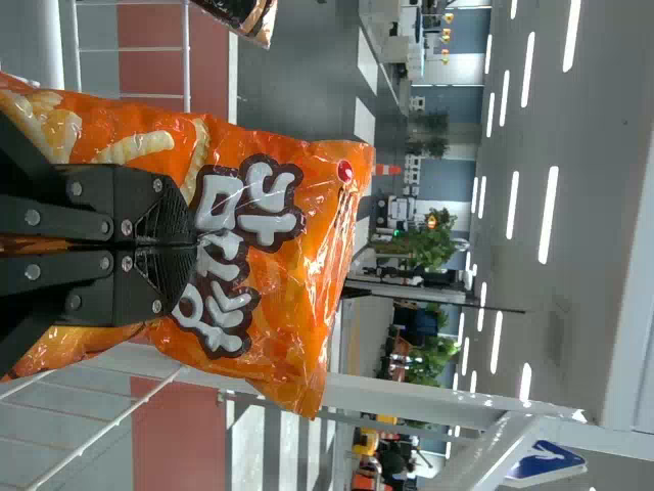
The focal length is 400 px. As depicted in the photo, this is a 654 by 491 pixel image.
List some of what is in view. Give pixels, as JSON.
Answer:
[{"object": "bag", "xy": [297, 226]}]

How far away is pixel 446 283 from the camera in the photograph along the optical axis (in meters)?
3.184
